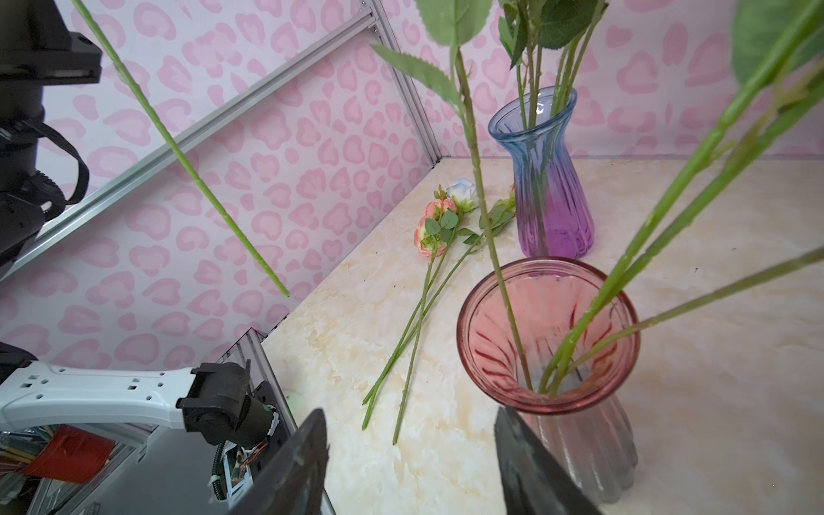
On a round trip from its current spot to the pink vase at (582, 431) and back, does the gripper's return leg head left in the camera view?
Answer:
yes
If you were aiming the camera, would you swing it left or right to put the pink vase at (582, 431) dead centre?
Answer:
right
Considering only the pink vase at (582, 431) and the purple vase at (556, 229), is the purple vase at (556, 229) in the background or the foreground?
Answer:
the background
